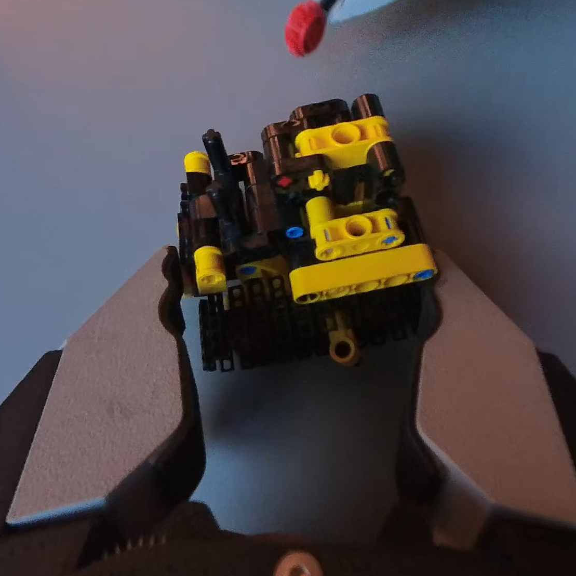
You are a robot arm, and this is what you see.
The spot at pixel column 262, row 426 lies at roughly 14.2 cm from the camera.
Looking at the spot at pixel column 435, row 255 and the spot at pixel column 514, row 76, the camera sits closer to the spot at pixel column 435, row 255.
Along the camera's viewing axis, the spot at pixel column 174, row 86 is 17.7 cm out.
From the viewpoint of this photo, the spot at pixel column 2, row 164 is 17.3 cm away.
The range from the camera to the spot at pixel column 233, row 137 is 17.0 cm.
